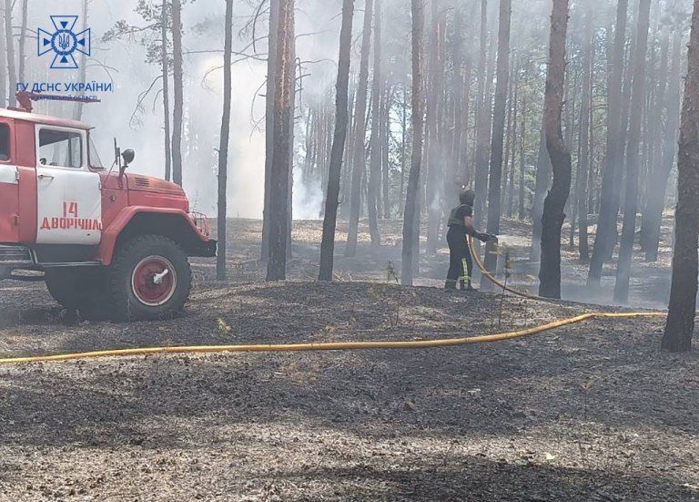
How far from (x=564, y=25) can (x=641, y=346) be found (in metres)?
7.53

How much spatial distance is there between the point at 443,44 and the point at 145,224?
24.4 metres

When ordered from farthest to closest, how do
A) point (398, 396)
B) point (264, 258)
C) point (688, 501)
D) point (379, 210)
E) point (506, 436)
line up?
point (379, 210), point (264, 258), point (398, 396), point (506, 436), point (688, 501)

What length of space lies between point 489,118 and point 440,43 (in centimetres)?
397

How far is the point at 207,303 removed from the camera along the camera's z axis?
476 inches

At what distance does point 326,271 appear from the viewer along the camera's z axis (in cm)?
1762

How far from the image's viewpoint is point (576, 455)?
5.45 meters

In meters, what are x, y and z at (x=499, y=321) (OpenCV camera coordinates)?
(1.90, 0.89, 10.16)

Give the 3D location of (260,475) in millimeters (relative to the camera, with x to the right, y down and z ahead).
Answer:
(-515, 1299, 4637)

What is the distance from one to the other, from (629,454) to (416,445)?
1474 millimetres

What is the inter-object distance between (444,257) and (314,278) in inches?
420

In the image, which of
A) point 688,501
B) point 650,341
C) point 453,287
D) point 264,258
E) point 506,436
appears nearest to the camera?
point 688,501

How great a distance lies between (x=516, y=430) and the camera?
618cm

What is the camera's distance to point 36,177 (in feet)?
31.7

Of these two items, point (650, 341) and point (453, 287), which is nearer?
point (650, 341)

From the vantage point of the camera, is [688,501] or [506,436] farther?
[506,436]

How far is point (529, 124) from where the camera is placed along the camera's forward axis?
57969 millimetres

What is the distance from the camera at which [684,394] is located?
7363mm

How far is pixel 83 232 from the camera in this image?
10.1 metres

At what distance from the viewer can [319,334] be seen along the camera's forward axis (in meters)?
9.67

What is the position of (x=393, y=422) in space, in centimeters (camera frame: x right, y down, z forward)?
(35, 135, 629)

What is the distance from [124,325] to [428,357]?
404cm
